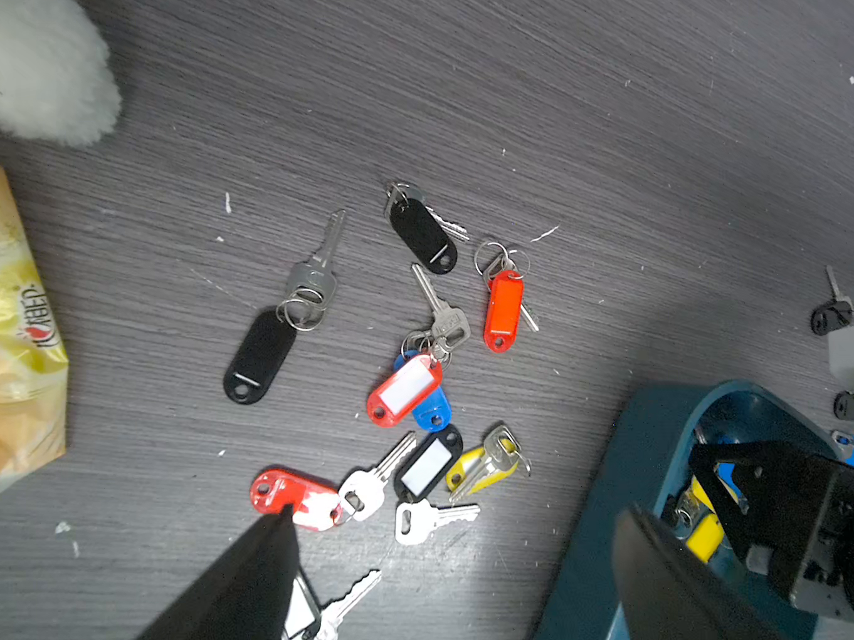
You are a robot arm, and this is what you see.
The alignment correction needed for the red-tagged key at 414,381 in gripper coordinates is 2 cm to the left and 6 cm down.
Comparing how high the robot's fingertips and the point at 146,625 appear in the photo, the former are higher.
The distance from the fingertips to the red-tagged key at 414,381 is 14 cm.
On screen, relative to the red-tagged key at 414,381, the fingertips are lower.
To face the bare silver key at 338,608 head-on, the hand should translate 6 cm to the left and 16 cm down.
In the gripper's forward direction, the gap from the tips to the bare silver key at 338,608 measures 7 cm.
